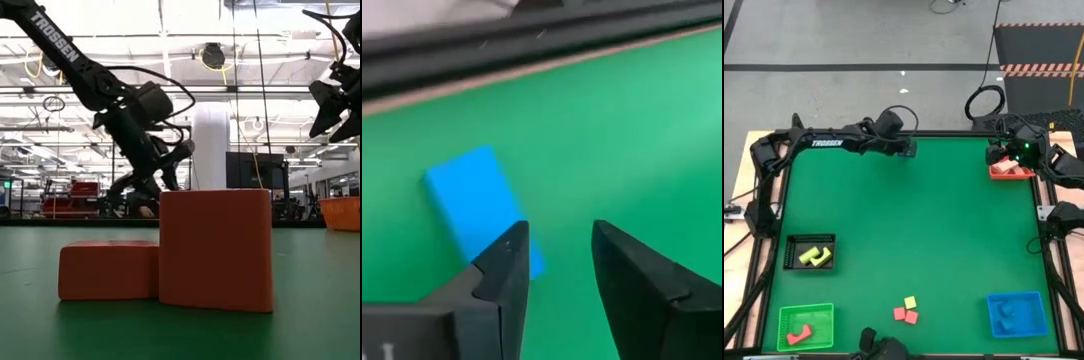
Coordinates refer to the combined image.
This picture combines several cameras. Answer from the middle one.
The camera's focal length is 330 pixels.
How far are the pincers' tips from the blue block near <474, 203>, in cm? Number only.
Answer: 3.9
